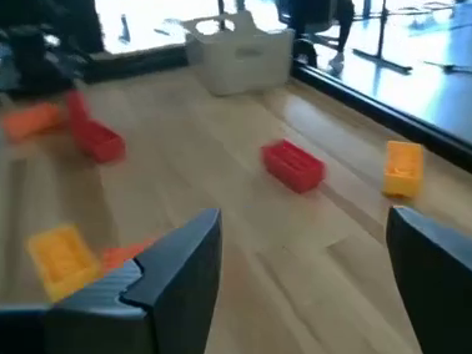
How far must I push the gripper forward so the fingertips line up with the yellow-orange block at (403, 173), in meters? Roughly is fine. Around 0.24 meters forward.
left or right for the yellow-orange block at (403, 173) My answer: right.
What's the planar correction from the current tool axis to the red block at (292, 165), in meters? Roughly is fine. Move 0.01 meters right and 0.09 meters down.
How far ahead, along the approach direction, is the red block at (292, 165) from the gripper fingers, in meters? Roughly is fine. Around 0.26 meters forward.
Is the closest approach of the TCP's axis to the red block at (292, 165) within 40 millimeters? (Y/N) N
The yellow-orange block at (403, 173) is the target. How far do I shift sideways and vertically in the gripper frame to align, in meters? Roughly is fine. Shift 0.11 meters right and 0.09 meters down.
